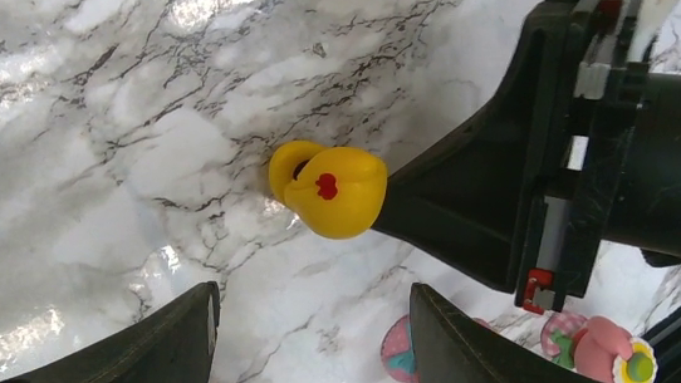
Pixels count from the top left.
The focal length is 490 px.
From this photo, how wide is the yellow figurine? Round it. Say it as you would aloud.
three centimetres
What's the camera depth reading for the yellow figurine? Round it. Say it as you would aloud.
seventeen centimetres
